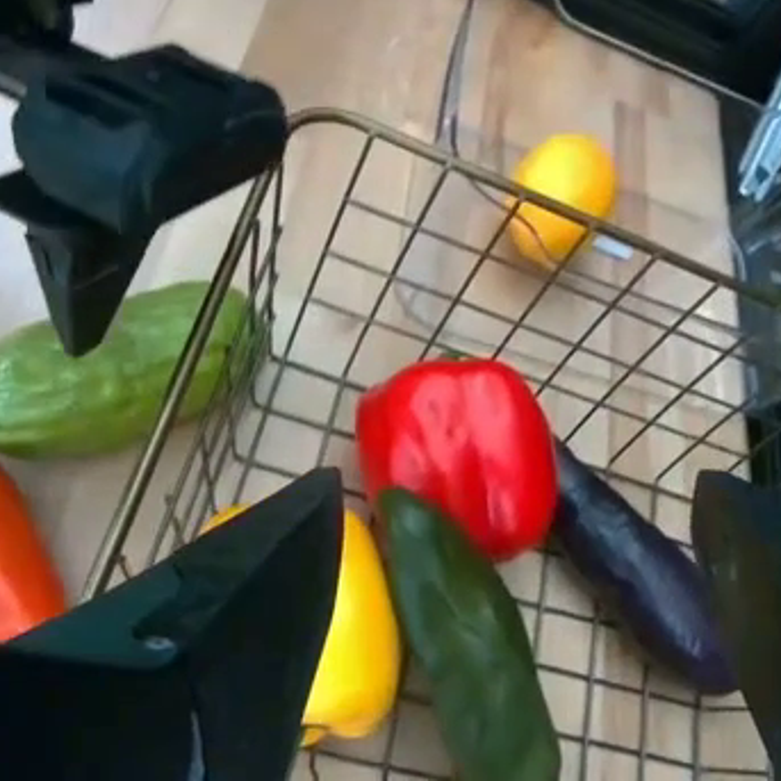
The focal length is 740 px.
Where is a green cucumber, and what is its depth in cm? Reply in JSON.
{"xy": [470, 643], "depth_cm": 23.4}
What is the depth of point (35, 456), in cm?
25.4
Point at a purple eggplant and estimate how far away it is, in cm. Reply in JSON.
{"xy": [643, 574], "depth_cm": 32.2}
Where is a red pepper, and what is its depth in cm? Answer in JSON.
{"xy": [458, 445], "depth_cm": 26.8}
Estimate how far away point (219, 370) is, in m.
0.279
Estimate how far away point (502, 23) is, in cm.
49.5
